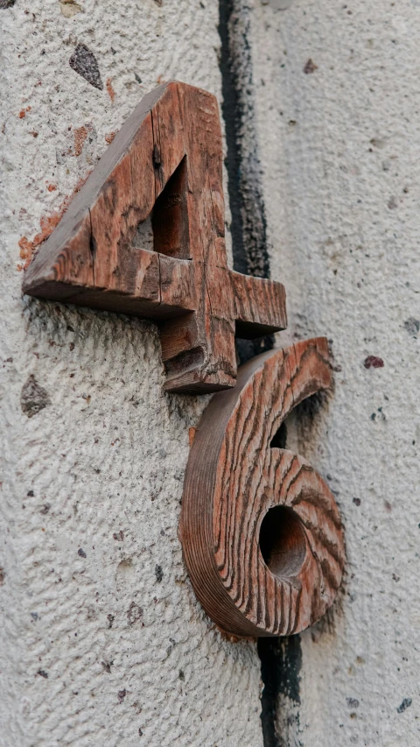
> Can you tell if the small dark stone in wall at (86, 66) is more than 100 cm away from the camera?
[A] No [B] Yes
[A]
> Tell which is farther away: the spot at (362, 360) or the spot at (83, 322).
[A] the spot at (83, 322) [B] the spot at (362, 360)
[B]
> Is the camera more than 100 cm away from the wooden number 6 at (262, 503)?
[A] No [B] Yes
[A]
> Let me check the distance from the small dark stone in wall at (86, 66) to the wooden house number at (198, 322).
[A] 7.0 cm [B] 31.5 cm [C] 14.8 cm
[C]
> How long would a straight line from the spot at (400, 569) to the wooden number 6 at (262, 503) be?
[A] 15.6 cm [B] 8.8 cm
[B]
> How far is the wooden house number at (198, 322) from where the picture was taken?
[A] 111.1 cm [B] 228.4 cm [C] 54.0 cm
[C]
> The spot at (332, 166) is how far from the camera?
[A] 123.8 cm [B] 32.2 cm [C] 63.1 cm [D] 16.4 cm
[C]
